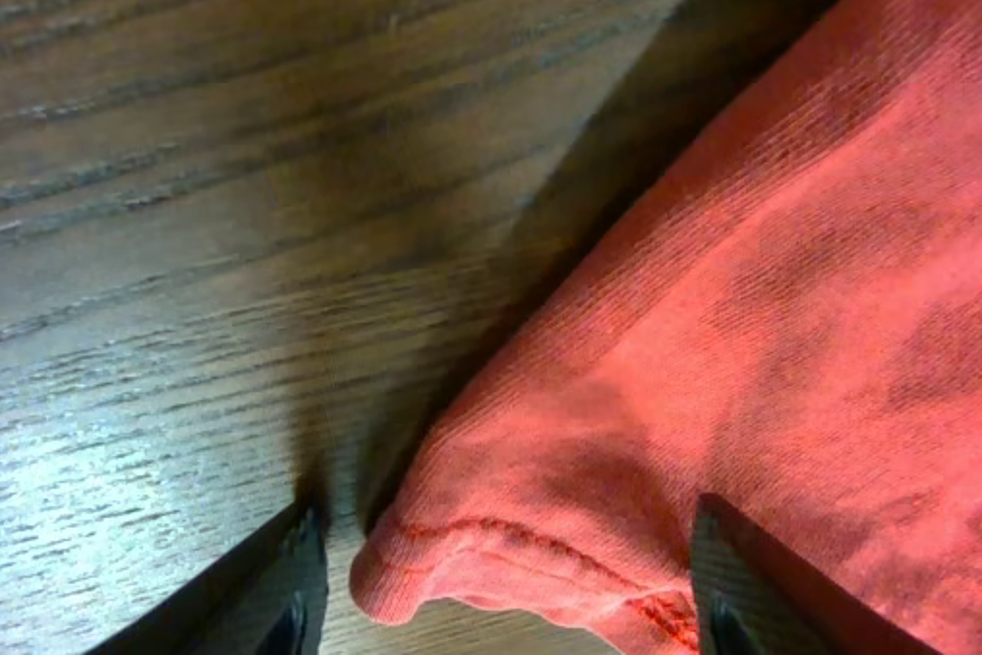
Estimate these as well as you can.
Shift the hand to face the stitched sleeve hem @ (511, 551): how much over and up or down? You'd go 0.1 centimetres right and 0.4 centimetres down.
